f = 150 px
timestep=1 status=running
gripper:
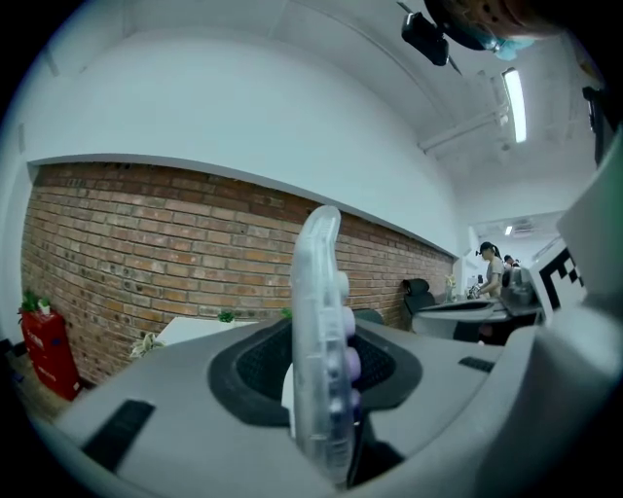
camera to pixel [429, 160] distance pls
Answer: Approx. 63.9 in
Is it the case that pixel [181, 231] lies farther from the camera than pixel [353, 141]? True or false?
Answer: False
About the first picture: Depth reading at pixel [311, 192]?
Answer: Approx. 27.1 in
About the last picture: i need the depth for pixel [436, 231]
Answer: Approx. 56.9 in
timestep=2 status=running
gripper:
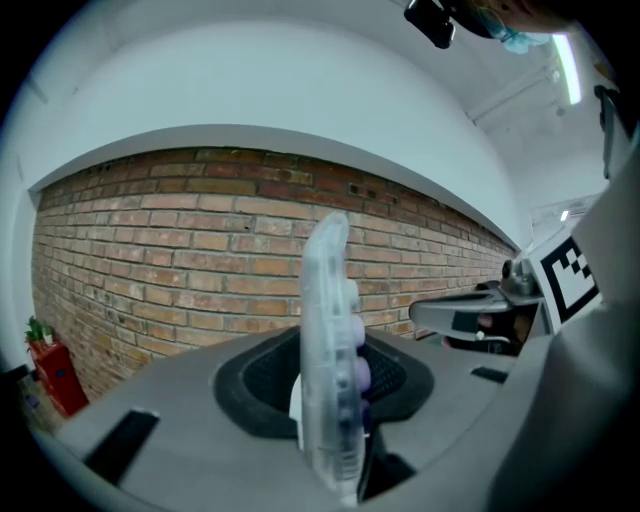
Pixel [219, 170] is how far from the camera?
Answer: Approx. 15.1 in
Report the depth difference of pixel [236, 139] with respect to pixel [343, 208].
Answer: Approx. -6.4 in
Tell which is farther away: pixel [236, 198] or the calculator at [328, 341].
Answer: Pixel [236, 198]
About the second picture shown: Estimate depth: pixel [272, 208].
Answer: Approx. 16.7 in
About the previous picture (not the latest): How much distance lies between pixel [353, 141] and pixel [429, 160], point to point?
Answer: Approx. 68.9 in
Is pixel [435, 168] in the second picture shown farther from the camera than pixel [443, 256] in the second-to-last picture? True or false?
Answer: False
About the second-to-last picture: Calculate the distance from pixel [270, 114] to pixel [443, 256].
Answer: Approx. 111.0 in
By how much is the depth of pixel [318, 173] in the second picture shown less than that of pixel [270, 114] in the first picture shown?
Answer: 5.0 in
